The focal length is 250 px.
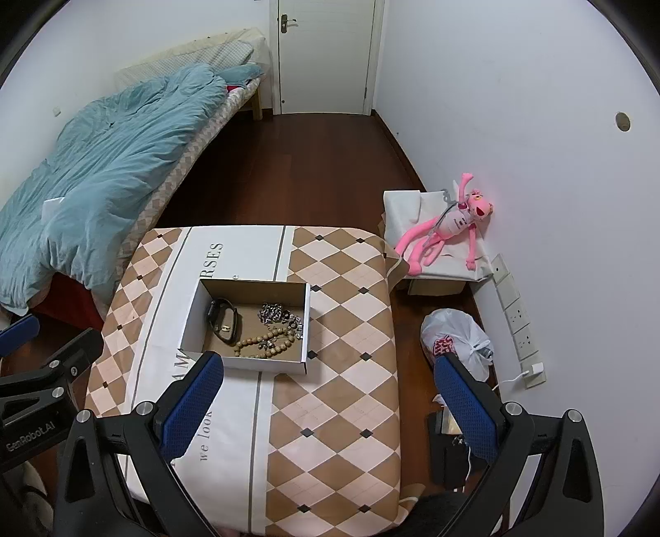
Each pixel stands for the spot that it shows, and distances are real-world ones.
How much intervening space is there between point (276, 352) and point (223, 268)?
0.202 meters

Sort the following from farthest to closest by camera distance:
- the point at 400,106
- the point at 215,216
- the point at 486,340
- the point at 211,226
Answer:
the point at 400,106 > the point at 215,216 > the point at 486,340 > the point at 211,226

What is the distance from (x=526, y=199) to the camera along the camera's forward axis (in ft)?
1.790

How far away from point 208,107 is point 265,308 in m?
1.058

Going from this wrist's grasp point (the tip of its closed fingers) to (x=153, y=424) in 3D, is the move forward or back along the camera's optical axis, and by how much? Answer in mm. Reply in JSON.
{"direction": "back", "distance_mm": 72}

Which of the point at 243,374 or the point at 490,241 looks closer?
the point at 243,374

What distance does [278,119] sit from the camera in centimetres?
194.6

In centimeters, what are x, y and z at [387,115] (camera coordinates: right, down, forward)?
(48.0, -133.4, 169.3)

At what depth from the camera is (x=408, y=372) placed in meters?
0.794

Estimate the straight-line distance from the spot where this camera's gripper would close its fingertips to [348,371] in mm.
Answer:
259

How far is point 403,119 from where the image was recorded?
54.93 inches

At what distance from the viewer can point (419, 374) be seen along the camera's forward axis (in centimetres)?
78.9

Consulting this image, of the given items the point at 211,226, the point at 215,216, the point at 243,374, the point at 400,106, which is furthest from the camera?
the point at 400,106

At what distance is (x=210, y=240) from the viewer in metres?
0.502

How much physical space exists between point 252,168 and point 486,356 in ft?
5.095

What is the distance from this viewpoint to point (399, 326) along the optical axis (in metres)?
0.891

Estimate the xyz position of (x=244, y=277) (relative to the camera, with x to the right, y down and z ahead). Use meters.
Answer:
(-0.155, -0.007, 0.453)

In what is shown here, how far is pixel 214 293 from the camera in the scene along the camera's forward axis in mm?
392

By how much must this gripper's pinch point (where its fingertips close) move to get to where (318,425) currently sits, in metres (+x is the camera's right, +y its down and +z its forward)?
(-0.015, 0.167, 0.190)

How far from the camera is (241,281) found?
0.366 metres

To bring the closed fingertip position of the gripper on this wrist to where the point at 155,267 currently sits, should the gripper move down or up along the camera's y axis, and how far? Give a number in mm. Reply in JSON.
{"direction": "up", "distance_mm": 65}

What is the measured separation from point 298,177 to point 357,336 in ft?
4.006

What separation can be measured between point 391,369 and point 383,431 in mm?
98

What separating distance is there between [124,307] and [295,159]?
1.407m

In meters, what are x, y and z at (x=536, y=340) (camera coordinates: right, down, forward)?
(0.589, 0.168, 0.529)

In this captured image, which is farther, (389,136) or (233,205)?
(389,136)
